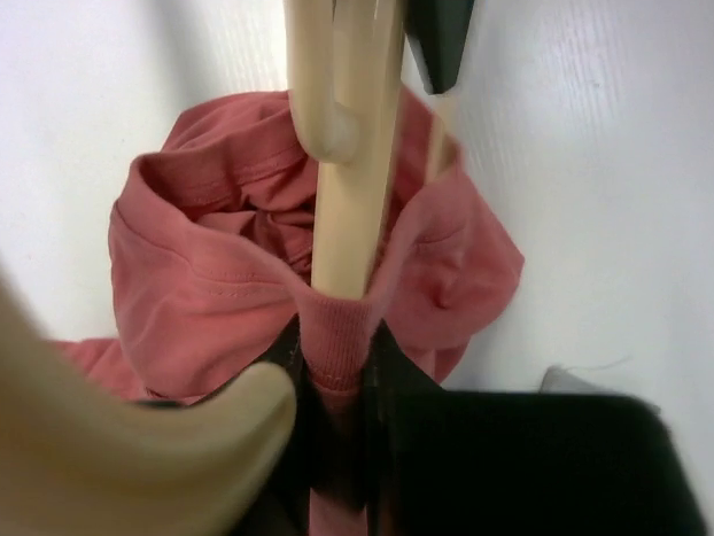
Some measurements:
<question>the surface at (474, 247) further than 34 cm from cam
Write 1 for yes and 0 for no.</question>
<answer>0</answer>
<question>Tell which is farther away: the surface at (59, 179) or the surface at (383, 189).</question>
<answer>The surface at (59, 179) is more distant.</answer>
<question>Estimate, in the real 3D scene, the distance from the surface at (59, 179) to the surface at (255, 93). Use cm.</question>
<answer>Straight line: 15.1 cm.</answer>
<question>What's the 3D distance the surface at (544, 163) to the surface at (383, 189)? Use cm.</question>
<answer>roughly 19.5 cm</answer>
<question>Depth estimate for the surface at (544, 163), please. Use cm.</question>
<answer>Somewhere near 25.9 cm.</answer>
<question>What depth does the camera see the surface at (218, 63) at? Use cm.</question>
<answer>27.5 cm.</answer>
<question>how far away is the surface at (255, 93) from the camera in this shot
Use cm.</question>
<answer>Close to 25.4 cm.</answer>
